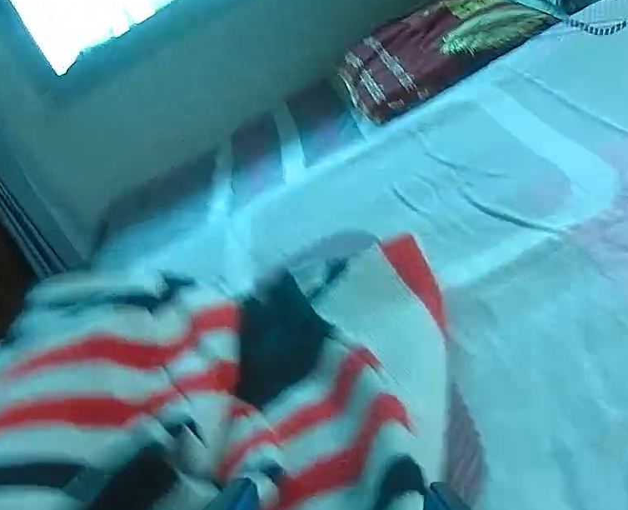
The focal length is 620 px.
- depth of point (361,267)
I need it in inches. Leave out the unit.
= 13.0
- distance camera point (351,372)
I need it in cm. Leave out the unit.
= 26.2
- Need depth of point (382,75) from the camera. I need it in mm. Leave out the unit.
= 1332
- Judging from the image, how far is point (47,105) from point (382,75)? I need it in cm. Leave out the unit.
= 116.5
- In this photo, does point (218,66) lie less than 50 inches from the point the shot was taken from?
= nope
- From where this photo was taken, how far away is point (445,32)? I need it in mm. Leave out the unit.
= 1345
